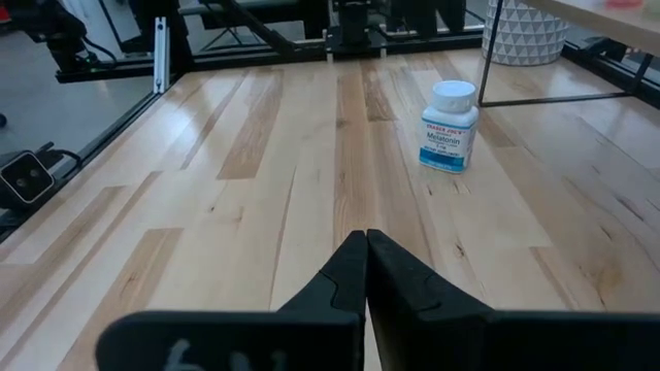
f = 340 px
Input: distance from camera to the spot at pixel 34,20?
1. 65.5 centimetres 2. 14.9 centimetres 3. 24.4 centimetres 4. 40.0 centimetres
Output: 1
Input: Where along the depth axis is the spot at pixel 174,114, counting from the camera?
1. 52.6 centimetres 2. 24.5 centimetres 3. 113.1 centimetres 4. 242.9 centimetres
Output: 1
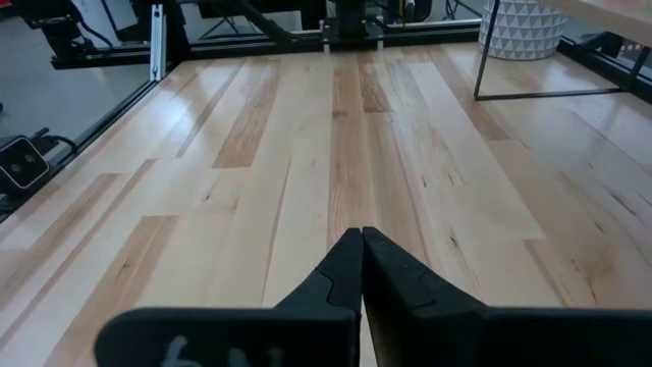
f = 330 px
Input: distance from camera to the spot at pixel 243,162?
1. 147.4 centimetres 2. 37.2 centimetres 3. 74.1 centimetres 4. 293.3 centimetres
Output: 2
Input: Where along the depth axis is the spot at pixel 285,150, counting from the camera?
1. 38.7 centimetres 2. 19.8 centimetres
Output: 1
